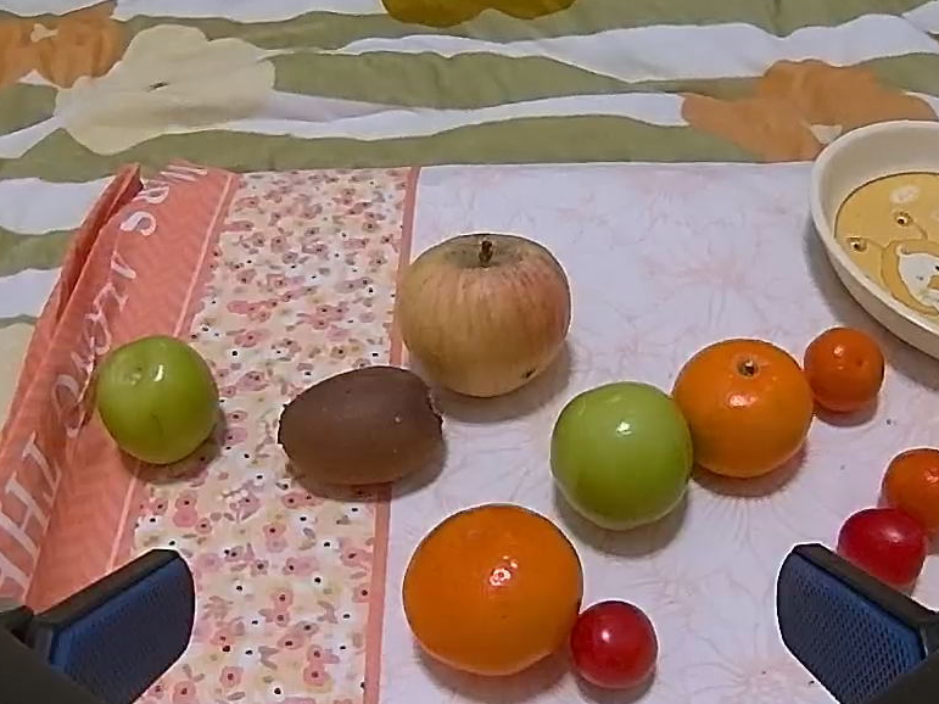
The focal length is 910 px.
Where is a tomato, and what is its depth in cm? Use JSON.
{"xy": [611, 643], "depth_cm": 28.9}
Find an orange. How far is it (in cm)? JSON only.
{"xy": [491, 587], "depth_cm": 28.9}
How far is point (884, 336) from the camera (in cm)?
41.6
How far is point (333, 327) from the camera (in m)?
0.437
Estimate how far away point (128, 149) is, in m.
0.891
